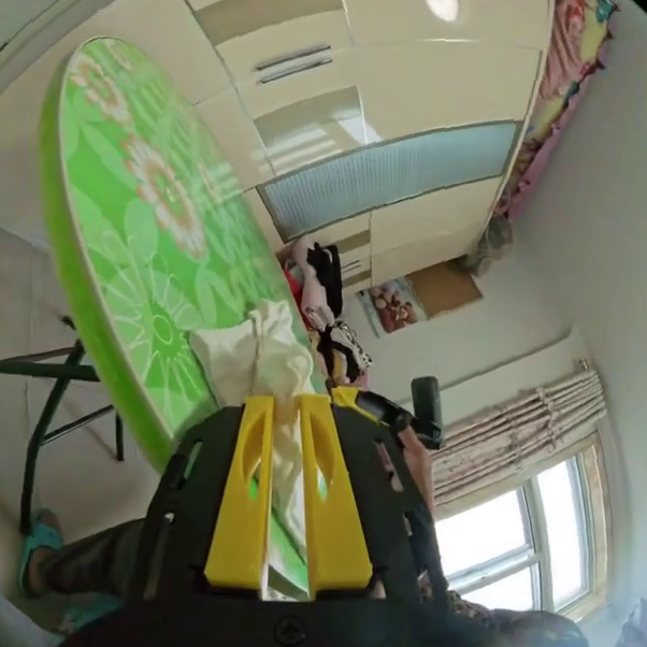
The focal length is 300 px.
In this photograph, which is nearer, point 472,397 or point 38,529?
point 38,529

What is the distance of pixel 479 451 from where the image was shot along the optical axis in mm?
2026

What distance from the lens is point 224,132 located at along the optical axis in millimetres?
1006

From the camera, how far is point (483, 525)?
2.223m

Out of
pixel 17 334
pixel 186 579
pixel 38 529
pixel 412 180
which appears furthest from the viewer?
pixel 412 180

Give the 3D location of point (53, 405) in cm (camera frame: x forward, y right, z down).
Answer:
(49.5, -62.0, 15.3)

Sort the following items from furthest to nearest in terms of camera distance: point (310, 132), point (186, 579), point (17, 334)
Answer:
point (310, 132)
point (17, 334)
point (186, 579)

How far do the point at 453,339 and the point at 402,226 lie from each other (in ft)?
3.913

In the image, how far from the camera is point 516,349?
2.496 meters

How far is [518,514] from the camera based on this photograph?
219.7cm

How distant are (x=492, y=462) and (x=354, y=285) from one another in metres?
1.792

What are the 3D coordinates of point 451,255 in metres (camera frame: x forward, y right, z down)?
(2.589, 1.129, -0.634)

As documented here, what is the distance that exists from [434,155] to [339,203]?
586mm

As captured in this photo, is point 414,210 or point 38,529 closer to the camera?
point 38,529

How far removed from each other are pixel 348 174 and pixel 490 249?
5.008ft

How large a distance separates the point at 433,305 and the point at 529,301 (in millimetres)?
993

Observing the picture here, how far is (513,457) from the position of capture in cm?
200.1

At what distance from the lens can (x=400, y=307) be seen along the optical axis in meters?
2.823

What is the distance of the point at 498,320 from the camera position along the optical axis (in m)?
2.636

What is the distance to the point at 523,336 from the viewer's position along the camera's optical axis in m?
2.530

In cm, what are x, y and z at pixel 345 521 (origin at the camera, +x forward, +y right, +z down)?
(6.4, 0.7, 4.8)

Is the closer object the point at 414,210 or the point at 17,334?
the point at 17,334

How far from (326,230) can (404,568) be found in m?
1.823
